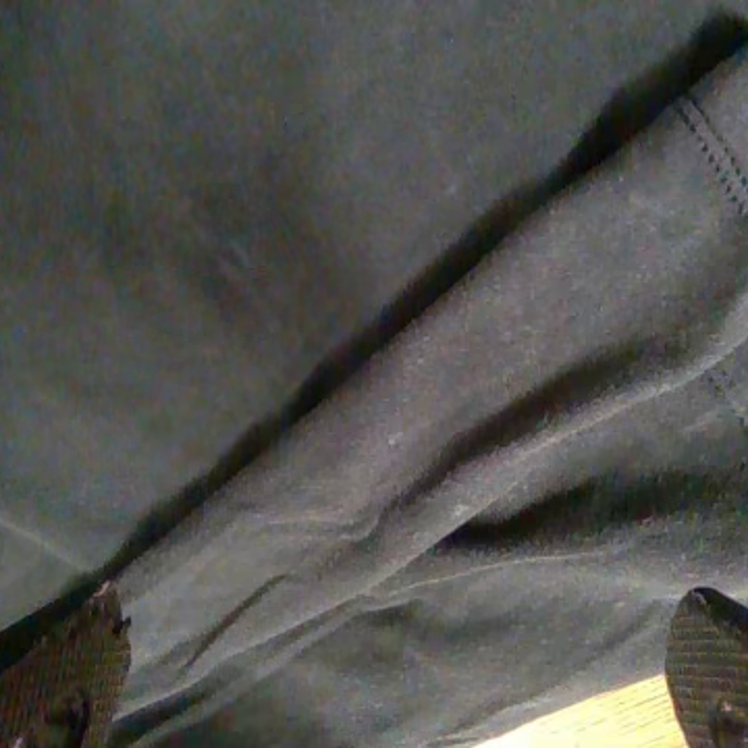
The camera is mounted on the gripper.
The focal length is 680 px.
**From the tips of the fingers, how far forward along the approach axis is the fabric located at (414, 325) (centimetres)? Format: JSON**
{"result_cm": 9.3}

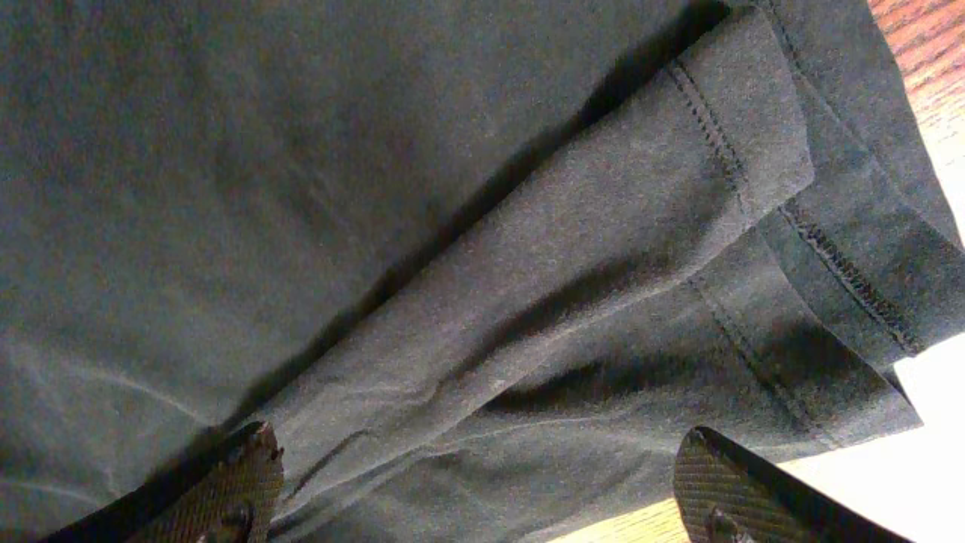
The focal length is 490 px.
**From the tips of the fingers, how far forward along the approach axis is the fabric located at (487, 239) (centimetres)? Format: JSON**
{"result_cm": 7.6}

